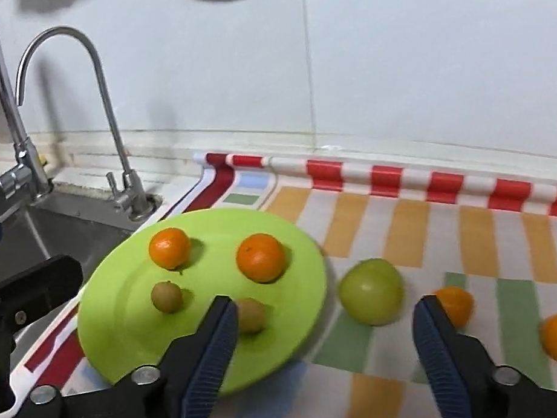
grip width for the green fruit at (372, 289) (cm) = 5
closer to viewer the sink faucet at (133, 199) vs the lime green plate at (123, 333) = lime green plate
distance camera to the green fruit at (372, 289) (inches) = 10
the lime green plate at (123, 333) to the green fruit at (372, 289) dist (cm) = 20
